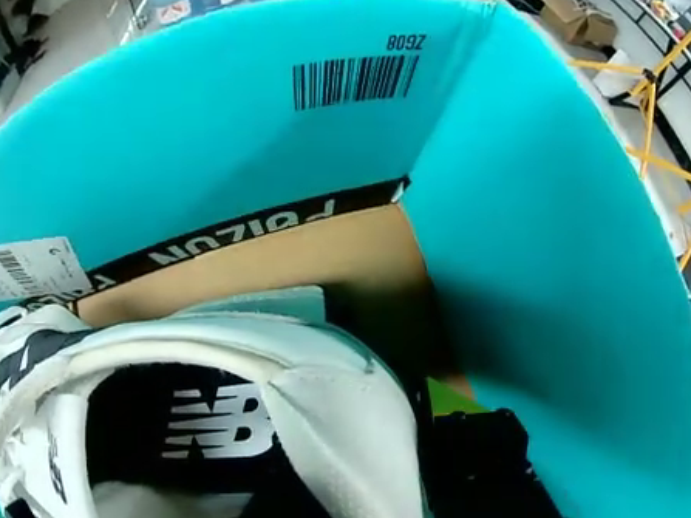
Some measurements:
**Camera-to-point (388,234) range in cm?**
20.3 centimetres

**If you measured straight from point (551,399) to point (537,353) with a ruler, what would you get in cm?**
2.2 centimetres

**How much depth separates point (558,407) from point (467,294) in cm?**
5.4 centimetres

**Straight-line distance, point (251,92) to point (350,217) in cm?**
12.3 centimetres

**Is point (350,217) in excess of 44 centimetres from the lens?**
no

